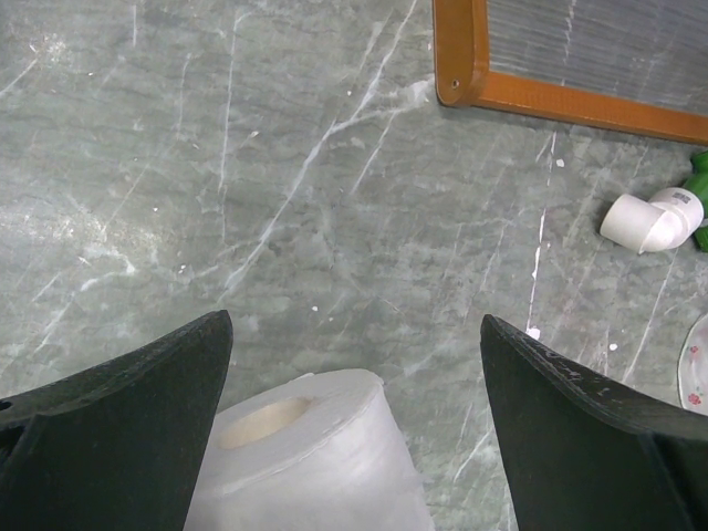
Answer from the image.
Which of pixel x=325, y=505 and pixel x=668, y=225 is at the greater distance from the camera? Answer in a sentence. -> Of the pair pixel x=325, y=505 and pixel x=668, y=225, the one farther out is pixel x=668, y=225.
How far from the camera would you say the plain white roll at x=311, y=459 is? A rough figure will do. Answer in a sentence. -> The distance from the camera to the plain white roll at x=311, y=459 is 16cm.
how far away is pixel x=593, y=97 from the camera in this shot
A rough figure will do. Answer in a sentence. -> The depth of pixel x=593, y=97 is 32cm.
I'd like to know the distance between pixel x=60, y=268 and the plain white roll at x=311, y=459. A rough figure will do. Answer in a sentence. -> Measured point to point, pixel x=60, y=268 and the plain white roll at x=311, y=459 are 15cm apart.
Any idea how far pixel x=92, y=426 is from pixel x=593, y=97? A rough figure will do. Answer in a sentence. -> Pixel x=92, y=426 and pixel x=593, y=97 sit about 35cm from each other.
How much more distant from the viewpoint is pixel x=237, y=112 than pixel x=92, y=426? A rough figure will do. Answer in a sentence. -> With pixel x=92, y=426 set to zero depth, pixel x=237, y=112 sits at 18cm.
